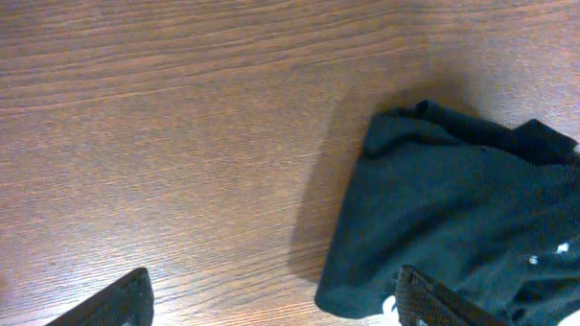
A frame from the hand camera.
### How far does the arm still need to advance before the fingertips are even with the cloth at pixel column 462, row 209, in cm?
11.9 cm

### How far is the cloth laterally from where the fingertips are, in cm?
Right: 13.5 cm

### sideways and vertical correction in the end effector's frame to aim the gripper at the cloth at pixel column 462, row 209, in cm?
Right: 13.5 cm / down: 5.0 cm

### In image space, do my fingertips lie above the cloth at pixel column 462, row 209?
No

